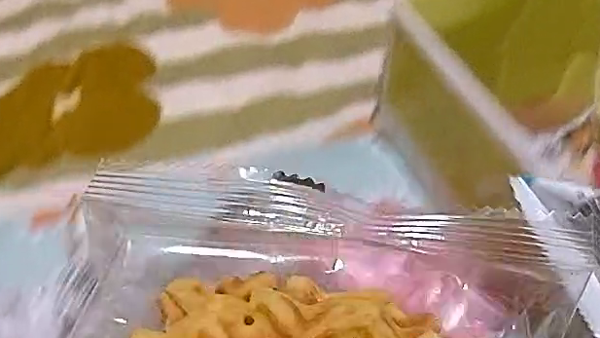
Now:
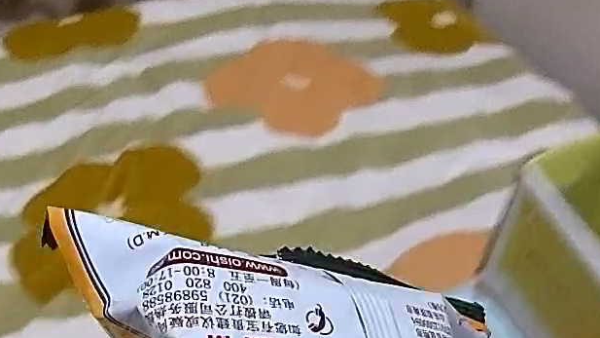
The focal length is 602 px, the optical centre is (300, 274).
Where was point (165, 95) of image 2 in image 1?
[130, 3]
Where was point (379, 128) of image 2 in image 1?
[332, 26]
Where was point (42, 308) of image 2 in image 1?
out of view
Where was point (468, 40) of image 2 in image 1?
out of view
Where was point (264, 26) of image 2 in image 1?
out of view
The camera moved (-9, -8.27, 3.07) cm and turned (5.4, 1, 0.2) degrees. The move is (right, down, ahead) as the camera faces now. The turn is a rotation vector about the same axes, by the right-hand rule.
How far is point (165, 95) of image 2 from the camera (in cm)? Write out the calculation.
In image 1: (130, 3)
Lens distortion: too large to triangulate
Estimated depth ≈ 93.0 cm
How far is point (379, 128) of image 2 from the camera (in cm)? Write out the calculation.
In image 1: (332, 26)
Lens distortion: too large to triangulate
Estimated depth ≈ 91.8 cm
